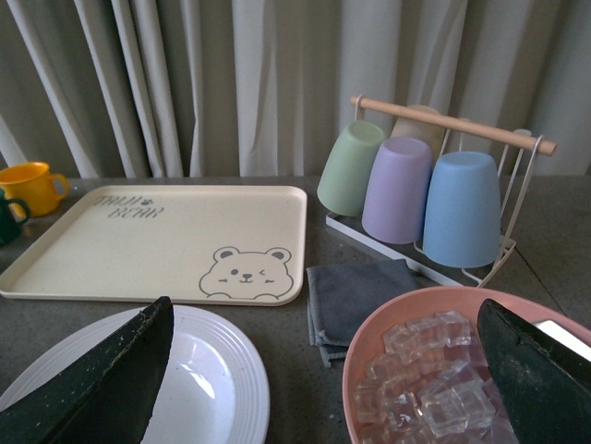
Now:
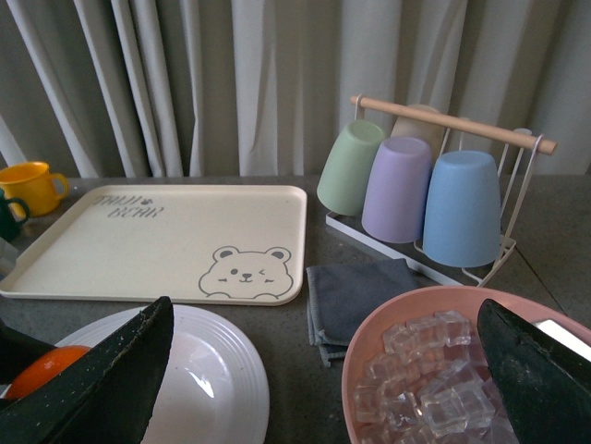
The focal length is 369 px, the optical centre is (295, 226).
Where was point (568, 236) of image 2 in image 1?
[568, 236]
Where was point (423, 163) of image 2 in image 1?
[423, 164]
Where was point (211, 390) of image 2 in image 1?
[211, 391]
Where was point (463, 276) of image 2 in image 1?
[463, 276]
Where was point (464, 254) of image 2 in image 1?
[464, 255]
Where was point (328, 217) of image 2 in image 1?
[328, 218]
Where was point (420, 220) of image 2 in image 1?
[420, 221]
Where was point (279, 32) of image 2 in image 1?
[279, 33]
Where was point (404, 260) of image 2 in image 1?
[404, 260]
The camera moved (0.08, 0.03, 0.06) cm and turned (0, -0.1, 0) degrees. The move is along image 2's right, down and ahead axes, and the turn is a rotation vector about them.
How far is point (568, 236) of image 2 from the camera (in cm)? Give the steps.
Match in image 1: (568, 236)
Lens distortion: small
Corrected for the turn = (568, 236) rotated by (0, 0.1, 0) degrees = (569, 236)
Disparity in x = 569 - 568 = 1 px, too small to triangulate
Estimated depth ~ 51.8 cm
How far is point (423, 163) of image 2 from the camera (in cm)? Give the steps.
Match in image 1: (423, 164)
Lens distortion: small
Corrected for the turn = (423, 164) rotated by (0, 0.1, 0) degrees = (424, 164)
Disparity in x = 424 - 423 = 1 px, too small to triangulate
Estimated depth ~ 37.2 cm
